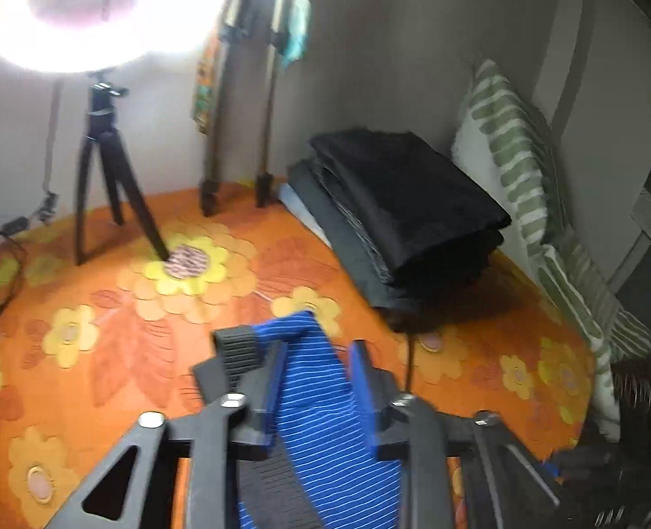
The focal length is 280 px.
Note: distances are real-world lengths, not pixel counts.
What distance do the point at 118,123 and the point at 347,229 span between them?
13.97 inches

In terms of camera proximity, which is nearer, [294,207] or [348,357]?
[348,357]

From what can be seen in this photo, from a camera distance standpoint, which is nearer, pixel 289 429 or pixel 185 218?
pixel 289 429

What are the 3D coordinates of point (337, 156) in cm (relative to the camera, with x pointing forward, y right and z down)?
(32.0, 1.5, -13.2)

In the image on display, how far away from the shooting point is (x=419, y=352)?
10.54 inches

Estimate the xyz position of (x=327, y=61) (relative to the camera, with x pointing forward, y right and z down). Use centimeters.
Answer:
(36.8, 0.4, -33.7)

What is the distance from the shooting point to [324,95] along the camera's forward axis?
1.358ft

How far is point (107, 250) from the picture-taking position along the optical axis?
0.874 feet

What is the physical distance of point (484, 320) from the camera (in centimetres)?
33.2

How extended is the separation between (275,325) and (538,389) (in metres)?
0.345

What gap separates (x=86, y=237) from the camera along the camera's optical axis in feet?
0.890

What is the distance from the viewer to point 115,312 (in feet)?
0.698

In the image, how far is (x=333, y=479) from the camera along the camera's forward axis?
5.62 inches

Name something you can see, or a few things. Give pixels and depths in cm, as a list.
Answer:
- tripod (105, 158): 20.6 cm
- blue pinstriped pants (320, 409): 18.4 cm
- green striped pillow (522, 167): 49.6 cm
- orange flowered cover (114, 351): 18.4 cm

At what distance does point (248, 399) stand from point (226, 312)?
193mm

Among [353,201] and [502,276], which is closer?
[353,201]

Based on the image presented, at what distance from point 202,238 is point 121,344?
0.171 m

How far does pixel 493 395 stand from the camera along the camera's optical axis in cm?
24.1
